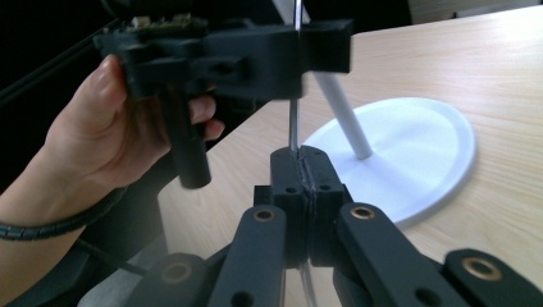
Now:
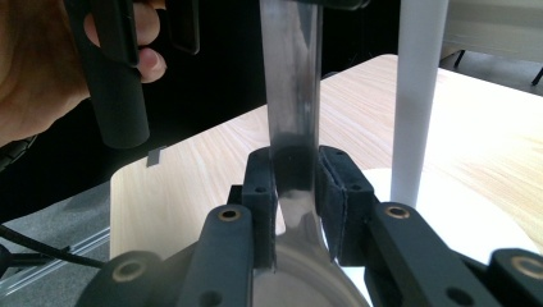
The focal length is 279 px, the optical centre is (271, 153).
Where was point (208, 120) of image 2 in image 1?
hidden
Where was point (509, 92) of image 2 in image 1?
[451, 22]
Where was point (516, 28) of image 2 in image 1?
out of view
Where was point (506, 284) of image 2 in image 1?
on the gripper
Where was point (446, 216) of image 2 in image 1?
[399, 121]
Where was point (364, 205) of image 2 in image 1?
on the gripper
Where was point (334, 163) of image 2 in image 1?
on the gripper
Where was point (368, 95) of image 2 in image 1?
hidden
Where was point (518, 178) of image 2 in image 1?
[457, 78]
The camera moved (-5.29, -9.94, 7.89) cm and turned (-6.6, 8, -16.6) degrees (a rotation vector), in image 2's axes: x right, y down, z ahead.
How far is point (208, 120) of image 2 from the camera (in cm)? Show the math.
Match in image 1: hidden, so can't triangulate
Depth by eye ≈ 121.5 cm
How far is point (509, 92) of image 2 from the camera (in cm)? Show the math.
Match in image 1: (451, 22)
Lens distortion: small
With the camera's turn undone = (451, 22) rotated by (6.6, -8, 16.6) degrees = (440, 45)
Shift in x = 440 - 509 = -69 px
Pixels from centre = 440 - 271 = 169 px
Depth = (focal length * move right - pixels from centre * move ahead) / shift = (279 * (-5.29) - 169 * 7.89) / (-69) = (-1475.91 - 1333.41) / (-69) = -2809.32 / (-69) = 40.7 cm
